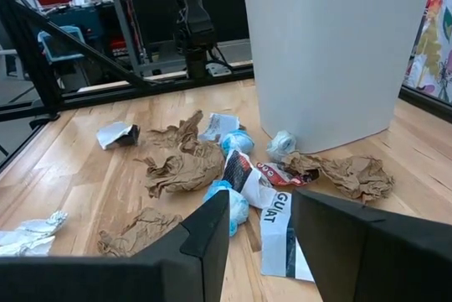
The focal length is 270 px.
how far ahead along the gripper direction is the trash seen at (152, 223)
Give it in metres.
Approximately 0.164 m.
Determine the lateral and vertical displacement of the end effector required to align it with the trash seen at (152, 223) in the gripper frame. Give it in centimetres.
The sideways and vertical offset from the gripper's axis to the trash seen at (152, 223) is 10.4 cm to the left and 12.8 cm down.
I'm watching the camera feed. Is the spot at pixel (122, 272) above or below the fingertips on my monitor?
The spot at pixel (122, 272) appears below the fingertips in the picture.
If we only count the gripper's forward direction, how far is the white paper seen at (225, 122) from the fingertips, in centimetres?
34.2 cm.
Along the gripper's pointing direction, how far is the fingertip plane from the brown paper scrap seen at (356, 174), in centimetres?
The brown paper scrap seen at (356, 174) is 18.9 cm ahead.
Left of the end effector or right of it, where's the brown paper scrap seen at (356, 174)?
Right, I think.
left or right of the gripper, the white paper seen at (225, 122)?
That's left.
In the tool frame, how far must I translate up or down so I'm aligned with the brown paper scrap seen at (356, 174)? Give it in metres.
The up/down move of the end effector in its own frame that lines it up with the brown paper scrap seen at (356, 174) is 0.078 m down.
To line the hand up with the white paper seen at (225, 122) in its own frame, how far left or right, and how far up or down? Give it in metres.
The sideways and vertical offset from the gripper's axis to the white paper seen at (225, 122) is 0.026 m to the left and 0.056 m down.
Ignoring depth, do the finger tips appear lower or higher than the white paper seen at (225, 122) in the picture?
The finger tips are lower in the picture.
